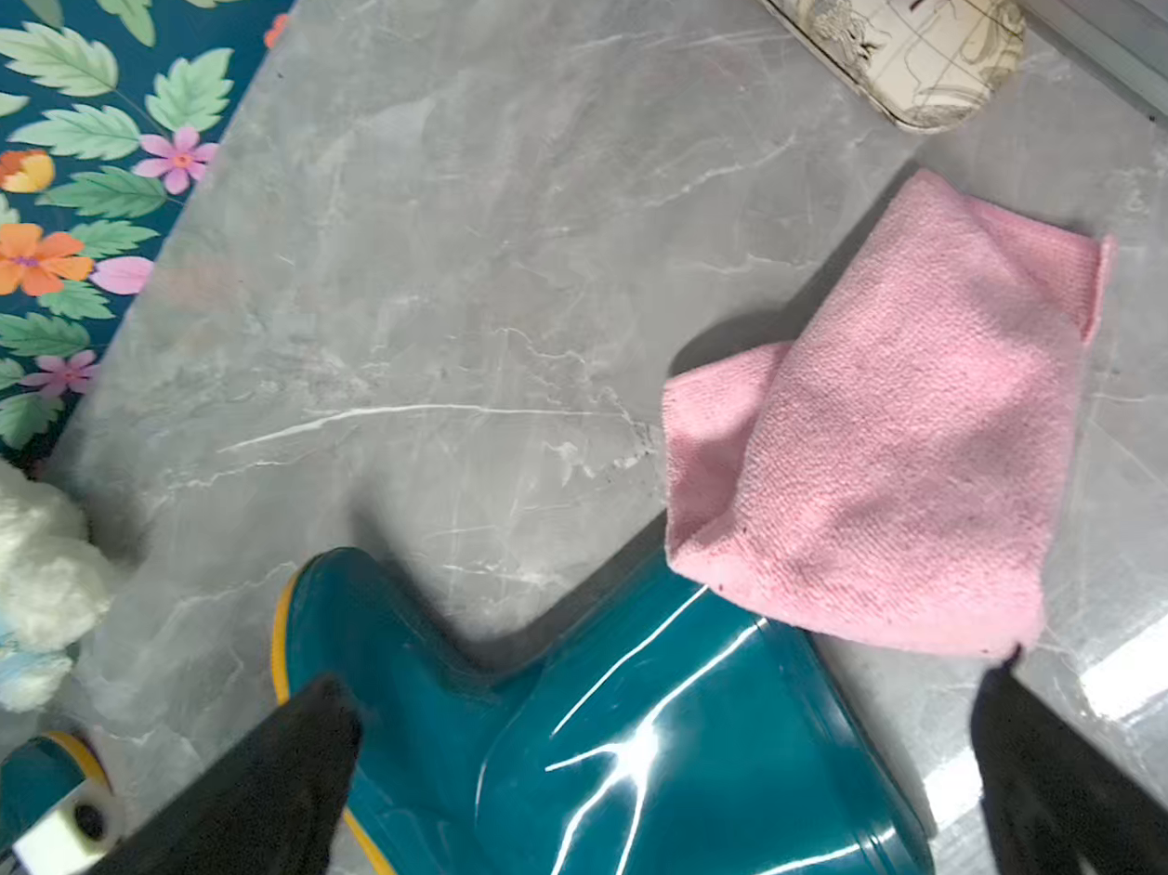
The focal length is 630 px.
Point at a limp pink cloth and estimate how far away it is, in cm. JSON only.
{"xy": [871, 448], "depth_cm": 25.5}
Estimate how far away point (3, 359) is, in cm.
54.0
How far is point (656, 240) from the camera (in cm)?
33.5
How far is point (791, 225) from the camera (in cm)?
30.4
